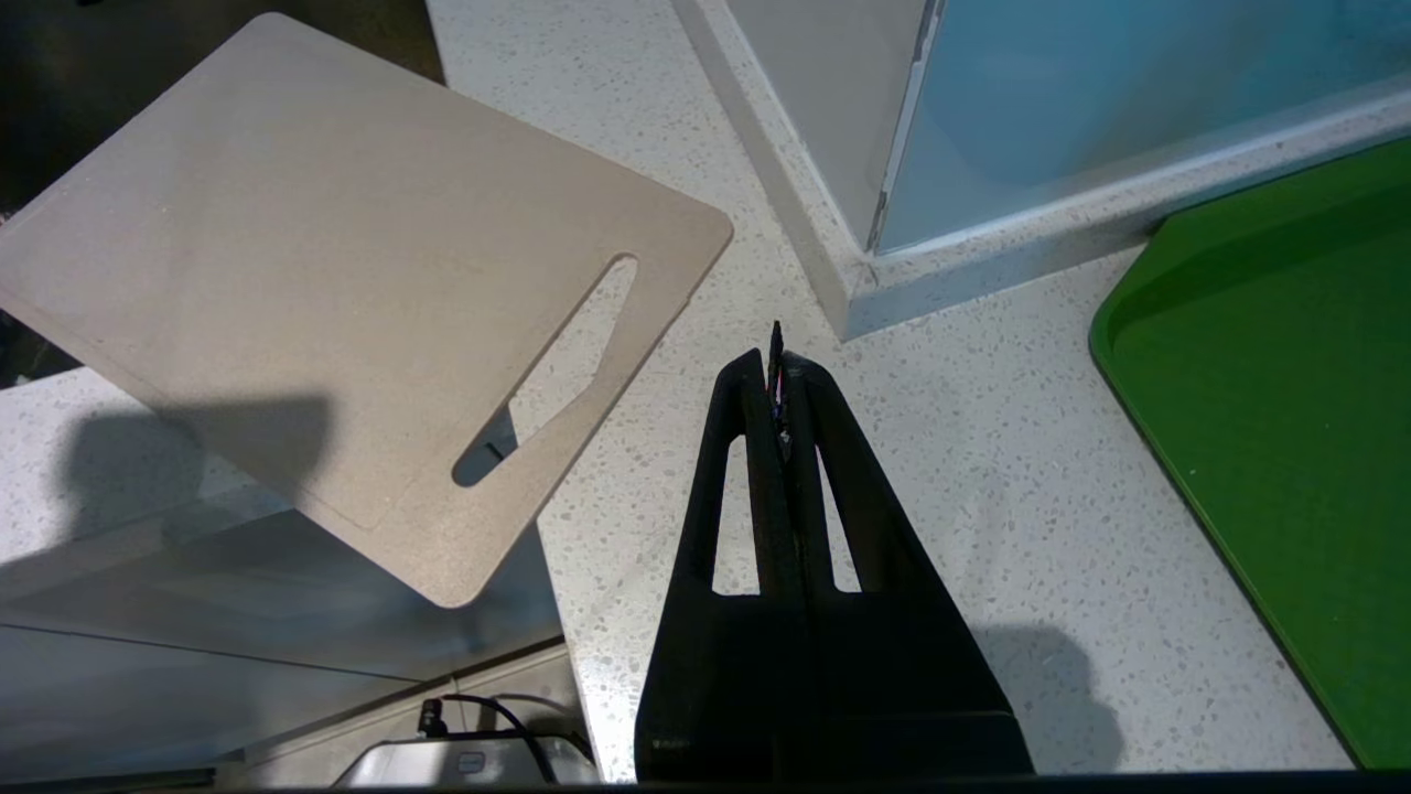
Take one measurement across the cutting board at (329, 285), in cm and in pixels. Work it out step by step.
True size: about 24.4 cm
Edge pixels: (217, 450), (458, 96)
Apparent size = sqrt((458 - 217)^2 + (450 - 96)^2) = 428 px
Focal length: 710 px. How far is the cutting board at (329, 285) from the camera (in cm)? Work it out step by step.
Depth = focal length * true size / apparent size = 710 * 24.4 / 428 = 40.5 cm
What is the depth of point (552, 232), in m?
0.39
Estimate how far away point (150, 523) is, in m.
0.35
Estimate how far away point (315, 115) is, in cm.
43.1
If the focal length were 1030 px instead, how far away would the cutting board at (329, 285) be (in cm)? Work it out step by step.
Depth = focal length * true size / apparent size = 1030 * 24.4 / 428 = 58.7 cm
